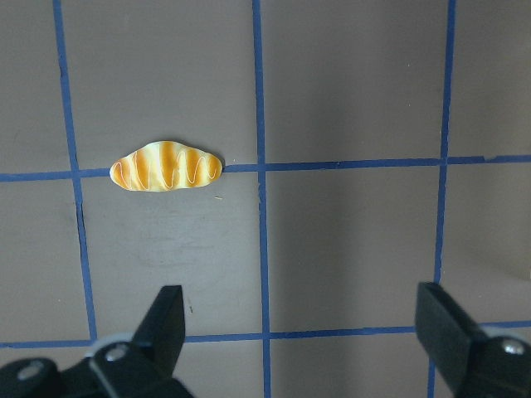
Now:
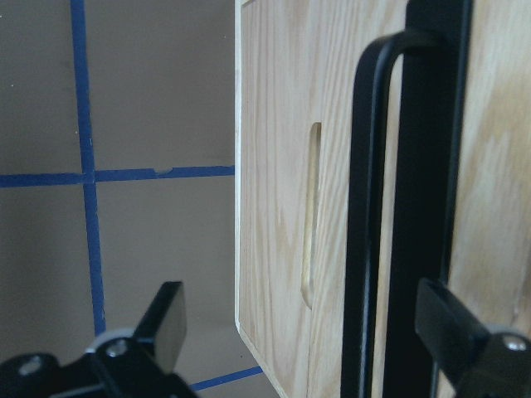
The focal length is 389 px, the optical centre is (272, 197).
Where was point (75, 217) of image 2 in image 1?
[432, 188]
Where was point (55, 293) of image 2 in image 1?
[414, 237]
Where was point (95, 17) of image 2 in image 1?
[459, 60]
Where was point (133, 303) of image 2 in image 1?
[460, 252]
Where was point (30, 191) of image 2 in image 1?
[410, 169]
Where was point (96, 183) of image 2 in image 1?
[447, 165]
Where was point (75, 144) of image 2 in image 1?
[438, 140]
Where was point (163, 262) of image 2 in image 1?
[483, 224]
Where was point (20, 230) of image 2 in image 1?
[401, 194]
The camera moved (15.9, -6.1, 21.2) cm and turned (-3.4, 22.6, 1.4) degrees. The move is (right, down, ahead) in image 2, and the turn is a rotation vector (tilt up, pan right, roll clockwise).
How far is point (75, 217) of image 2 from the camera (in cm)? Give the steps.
Match in image 1: (432, 188)
Lens distortion: small
Corrected for the turn = (432, 188) rotated by (3.4, -22.6, -1.4) degrees = (270, 164)
Disparity in x = 270 − 75 = 195 px
Pixels from centre = 270 − 272 = -2 px
Depth = (focal length × move right − pixels from centre × move ahead) ÷ disparity = (389 × 15.9 − (-2) × 21.2) ÷ 195 = (6185.1 − (-42.4)) ÷ 195 = 6227.5 ÷ 195 = 31.9 cm
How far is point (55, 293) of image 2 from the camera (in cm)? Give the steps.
Match in image 1: (414, 237)
Lens distortion: small
Corrected for the turn = (414, 237) rotated by (3.4, -22.6, -1.4) degrees = (255, 210)
Disparity in x = 255 − 55 = 200 px
Pixels from centre = 255 − 272 = -17 px
Depth = (focal length × move right − pixels from centre × move ahead) ÷ disparity = (389 × 15.9 − (-17) × 21.2) ÷ 200 = (6185.1 − (-360.4)) ÷ 200 = 6545.5 ÷ 200 = 32.7 cm
